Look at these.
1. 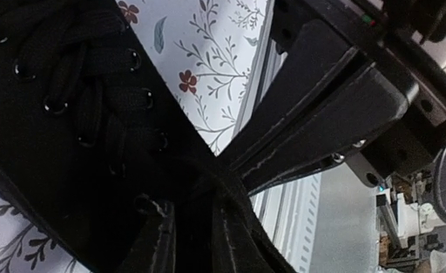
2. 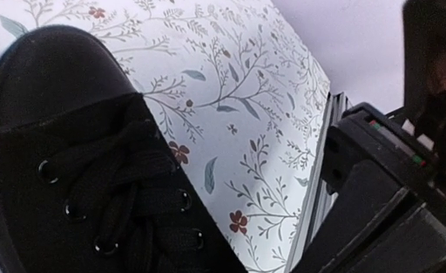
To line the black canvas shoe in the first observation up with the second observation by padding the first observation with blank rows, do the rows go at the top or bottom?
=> top
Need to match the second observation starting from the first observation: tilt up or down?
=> up
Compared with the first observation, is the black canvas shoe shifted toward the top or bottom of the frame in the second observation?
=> bottom
